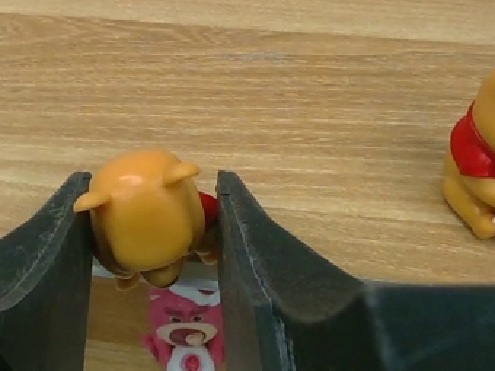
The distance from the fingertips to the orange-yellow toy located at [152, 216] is 2.4 centimeters.
